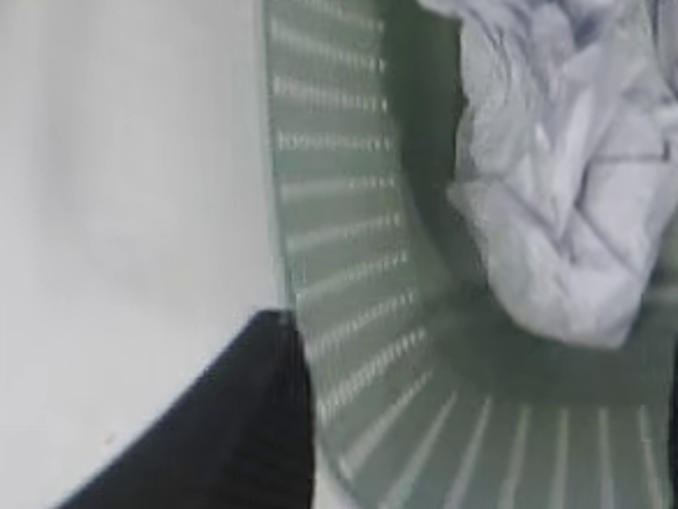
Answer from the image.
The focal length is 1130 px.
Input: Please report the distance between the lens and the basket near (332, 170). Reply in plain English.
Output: The range from the camera to the basket near (332, 170) is 26.2 centimeters.
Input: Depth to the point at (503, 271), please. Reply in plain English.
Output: Measured from the camera, the point at (503, 271) is 27.8 centimeters away.
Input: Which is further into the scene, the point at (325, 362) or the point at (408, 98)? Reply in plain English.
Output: Between the point at (325, 362) and the point at (408, 98), the more distant from the lens is the point at (408, 98).
